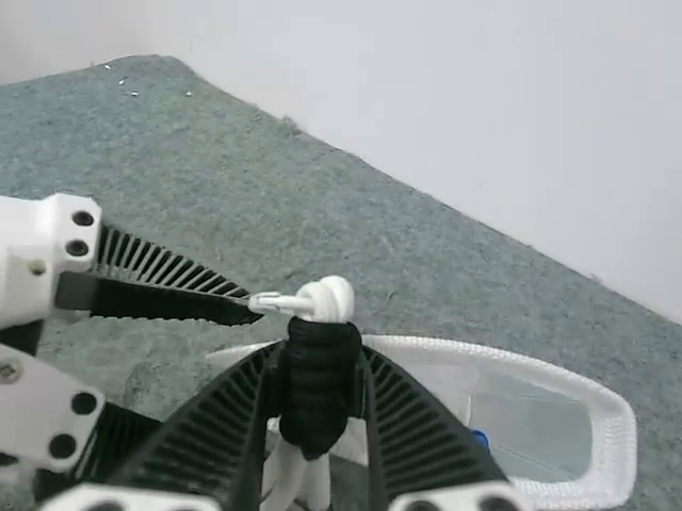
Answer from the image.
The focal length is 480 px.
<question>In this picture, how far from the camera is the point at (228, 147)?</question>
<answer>Somewhere near 22.1 inches.</answer>
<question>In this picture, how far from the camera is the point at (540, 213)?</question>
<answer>Somewhere near 20.0 inches.</answer>
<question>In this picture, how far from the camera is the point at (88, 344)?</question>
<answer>Somewhere near 13.3 inches.</answer>
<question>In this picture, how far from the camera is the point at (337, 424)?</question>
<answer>Somewhere near 4.8 inches.</answer>
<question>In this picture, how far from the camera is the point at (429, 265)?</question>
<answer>Somewhere near 18.7 inches.</answer>
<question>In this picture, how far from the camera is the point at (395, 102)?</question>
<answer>Somewhere near 20.7 inches.</answer>
